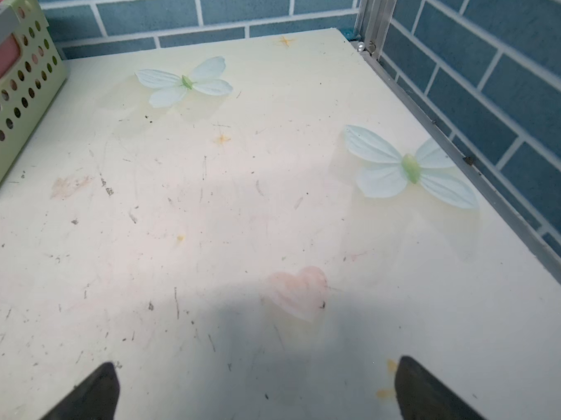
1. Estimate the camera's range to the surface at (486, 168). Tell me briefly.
The distance between the lens and the surface at (486, 168) is 30.8 centimetres.
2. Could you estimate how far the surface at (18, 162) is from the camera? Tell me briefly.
The z-distance from the camera to the surface at (18, 162) is 22.1 centimetres.
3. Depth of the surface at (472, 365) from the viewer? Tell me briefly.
The surface at (472, 365) appears at a camera distance of 15.8 centimetres.
